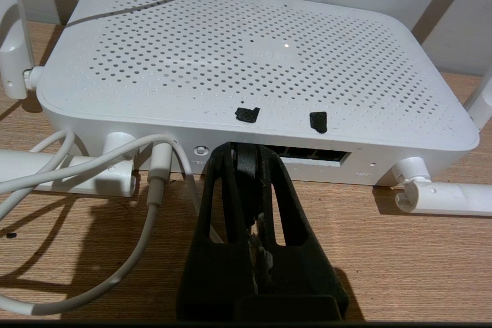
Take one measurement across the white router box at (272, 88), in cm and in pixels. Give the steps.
Physical size ≈ 20.2 cm
Endpoints: (43, 72), (458, 101)
Size in the image = √((458 - 43)² + (101 - 72)²) = 416 px
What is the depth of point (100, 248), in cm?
12.0
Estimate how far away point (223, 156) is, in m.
0.118
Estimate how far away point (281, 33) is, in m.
0.160
